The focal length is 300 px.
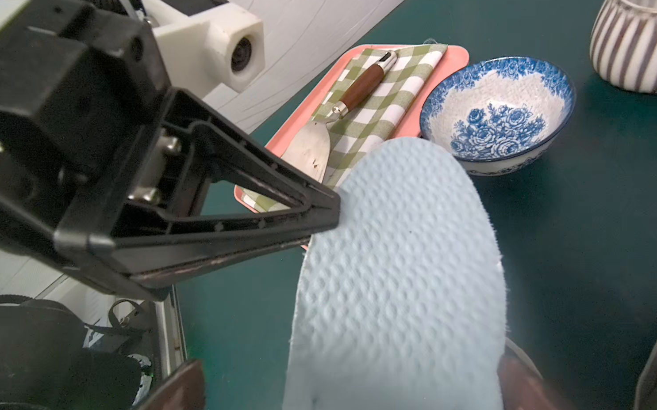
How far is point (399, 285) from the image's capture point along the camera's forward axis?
4.33 inches

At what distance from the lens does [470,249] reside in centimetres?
10.8

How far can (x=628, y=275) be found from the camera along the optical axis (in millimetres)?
194

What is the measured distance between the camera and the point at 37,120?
0.08 meters

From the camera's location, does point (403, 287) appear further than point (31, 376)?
No

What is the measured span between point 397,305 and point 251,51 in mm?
139

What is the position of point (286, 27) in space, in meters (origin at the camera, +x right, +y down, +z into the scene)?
(-0.071, -0.287, 0.523)

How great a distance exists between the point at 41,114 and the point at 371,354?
119 mm

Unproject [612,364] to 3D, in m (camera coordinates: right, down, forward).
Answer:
(0.176, 0.092, 0.174)

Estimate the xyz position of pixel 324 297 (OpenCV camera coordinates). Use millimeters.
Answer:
(-1, 32, 111)

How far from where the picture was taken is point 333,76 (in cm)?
50.6

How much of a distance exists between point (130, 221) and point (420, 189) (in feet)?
0.35

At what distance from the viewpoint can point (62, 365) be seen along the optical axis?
241 millimetres

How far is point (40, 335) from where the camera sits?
0.24 m

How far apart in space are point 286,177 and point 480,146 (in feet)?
0.80

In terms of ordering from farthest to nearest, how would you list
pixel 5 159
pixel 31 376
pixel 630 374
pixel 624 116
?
pixel 624 116, pixel 31 376, pixel 630 374, pixel 5 159

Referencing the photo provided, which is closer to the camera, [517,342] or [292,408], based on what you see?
[292,408]

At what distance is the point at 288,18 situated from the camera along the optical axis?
517 mm

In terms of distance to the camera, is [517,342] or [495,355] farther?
[517,342]

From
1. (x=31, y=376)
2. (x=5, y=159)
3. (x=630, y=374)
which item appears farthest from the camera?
(x=31, y=376)

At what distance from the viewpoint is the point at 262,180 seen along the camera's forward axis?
0.13 metres

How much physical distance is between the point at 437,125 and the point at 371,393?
266 mm

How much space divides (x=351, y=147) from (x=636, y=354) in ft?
1.00
